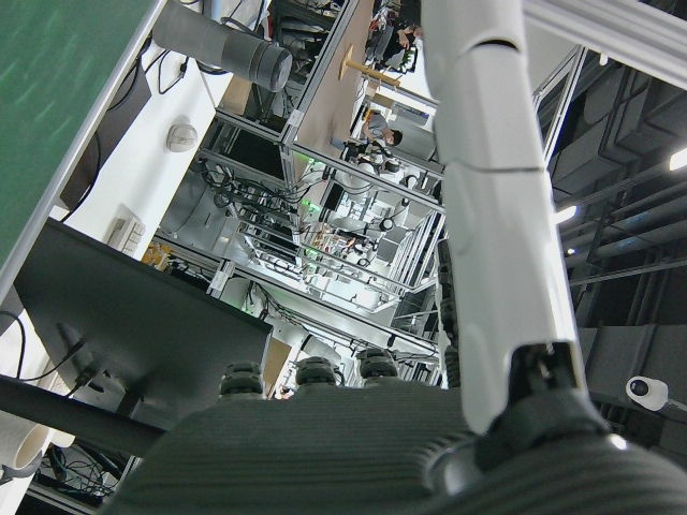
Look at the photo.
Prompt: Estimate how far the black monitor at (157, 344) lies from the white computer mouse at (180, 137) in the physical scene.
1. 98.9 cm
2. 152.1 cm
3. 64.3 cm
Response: 3.

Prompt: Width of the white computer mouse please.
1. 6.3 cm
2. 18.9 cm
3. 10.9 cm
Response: 1.

